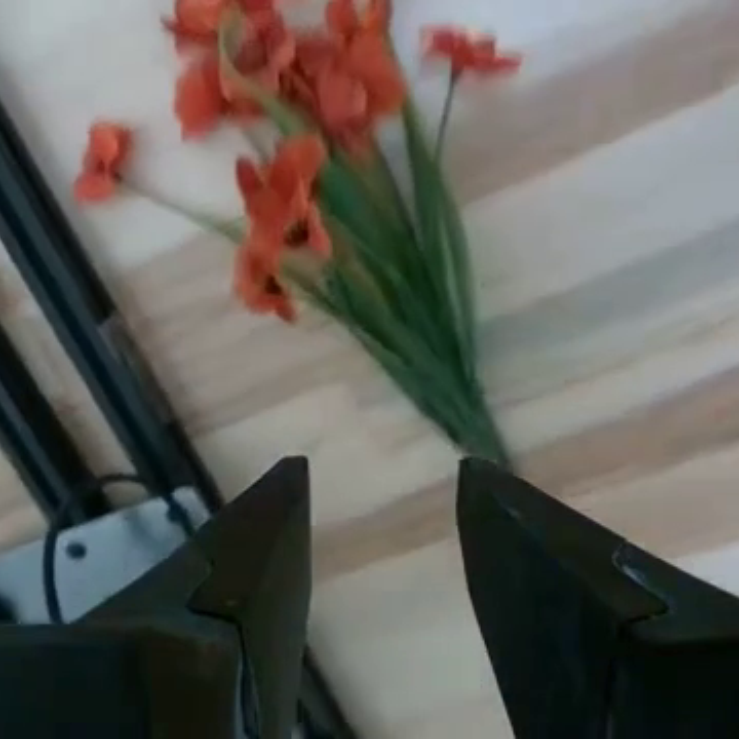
How far is the bloom at (x=107, y=134) in front of your fingers, counting only the gripper's forward direction? (in millimeters)
172 mm in the pointing direction.
Left or right: where is the bloom at (x=107, y=134) relative to the jaws?
From what I can see, left.
In the wrist camera's image, what's the vertical gap between the bloom at (x=107, y=134) and the gripper's pointing direction? (in millimeters)
56 mm up.
